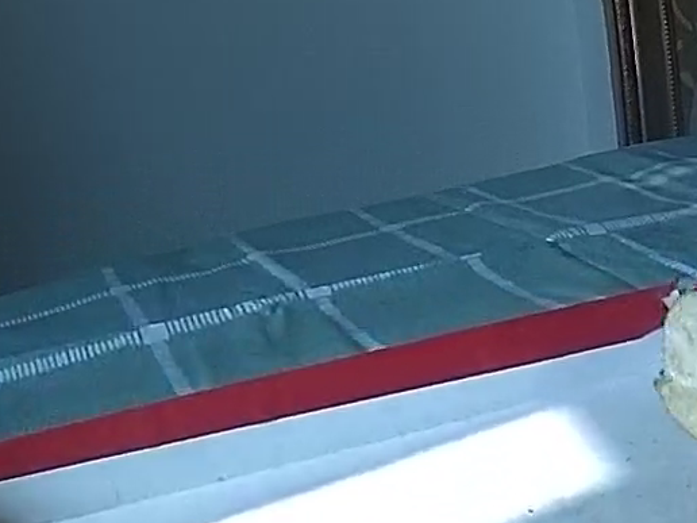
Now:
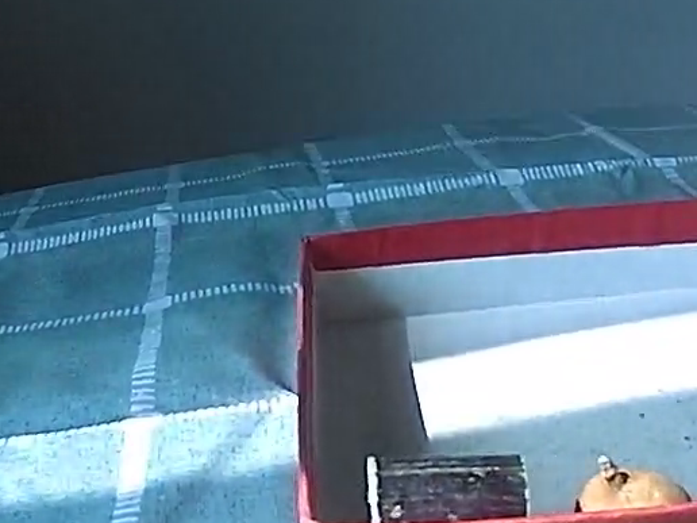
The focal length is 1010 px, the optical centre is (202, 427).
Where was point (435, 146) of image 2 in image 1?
[92, 298]
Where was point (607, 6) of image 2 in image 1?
[298, 96]
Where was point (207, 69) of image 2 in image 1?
out of view
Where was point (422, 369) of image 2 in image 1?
out of view
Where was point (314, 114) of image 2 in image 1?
[13, 240]
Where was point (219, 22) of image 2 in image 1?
out of view
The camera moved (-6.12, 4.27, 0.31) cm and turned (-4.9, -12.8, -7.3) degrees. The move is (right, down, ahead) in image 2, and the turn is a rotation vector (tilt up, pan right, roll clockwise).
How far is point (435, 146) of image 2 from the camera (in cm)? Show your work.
Match in image 1: (92, 298)
Lens distortion: too large to triangulate
Estimated depth ≈ 59.0 cm
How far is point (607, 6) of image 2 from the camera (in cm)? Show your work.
Match in image 1: (298, 96)
Lens distortion: too large to triangulate
Estimated depth ≈ 102.6 cm
